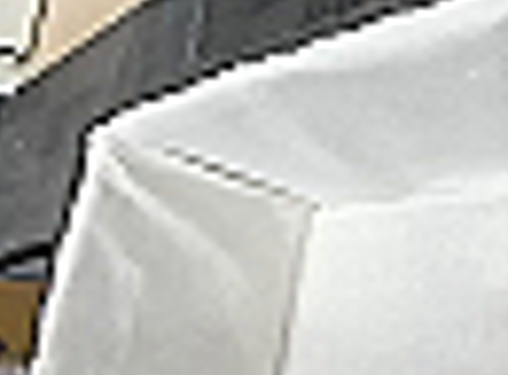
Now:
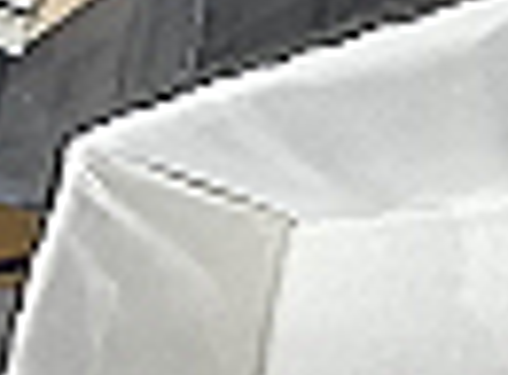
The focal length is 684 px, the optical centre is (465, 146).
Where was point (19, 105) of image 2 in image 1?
[11, 151]
